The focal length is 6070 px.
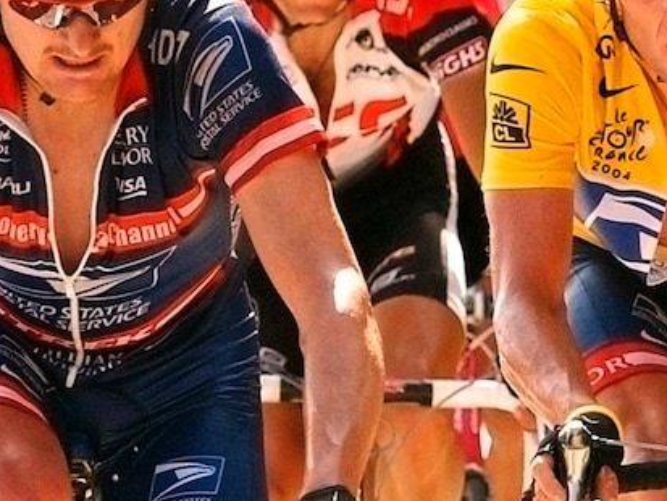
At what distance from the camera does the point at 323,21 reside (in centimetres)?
1333

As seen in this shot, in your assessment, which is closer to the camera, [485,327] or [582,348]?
[582,348]

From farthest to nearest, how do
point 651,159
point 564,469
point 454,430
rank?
point 454,430, point 651,159, point 564,469

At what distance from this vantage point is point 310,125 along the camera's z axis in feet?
32.1

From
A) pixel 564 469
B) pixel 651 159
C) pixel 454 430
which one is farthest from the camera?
pixel 454 430

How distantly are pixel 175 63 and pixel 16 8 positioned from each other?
1.44ft

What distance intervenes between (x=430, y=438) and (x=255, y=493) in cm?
362

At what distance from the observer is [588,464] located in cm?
911

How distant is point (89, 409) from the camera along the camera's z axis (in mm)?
10397

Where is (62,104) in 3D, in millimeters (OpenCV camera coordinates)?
(-448, -241, 10018)

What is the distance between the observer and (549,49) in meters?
10.7

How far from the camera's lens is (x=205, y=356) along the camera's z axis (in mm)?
10457

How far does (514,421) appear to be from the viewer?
1470 centimetres

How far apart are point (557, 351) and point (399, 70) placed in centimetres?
373

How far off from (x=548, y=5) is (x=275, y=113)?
124 cm

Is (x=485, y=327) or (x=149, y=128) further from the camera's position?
(x=485, y=327)

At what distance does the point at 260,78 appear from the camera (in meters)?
9.80

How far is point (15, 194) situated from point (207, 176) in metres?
0.37

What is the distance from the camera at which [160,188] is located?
33.4ft

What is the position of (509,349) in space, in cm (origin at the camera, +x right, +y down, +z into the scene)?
(30, 17, 1022)

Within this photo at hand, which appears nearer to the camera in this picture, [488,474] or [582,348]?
[582,348]

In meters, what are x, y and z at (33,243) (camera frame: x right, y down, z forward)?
(-0.51, -0.01, 10.22)

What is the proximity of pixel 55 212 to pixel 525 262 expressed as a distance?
32.1 inches
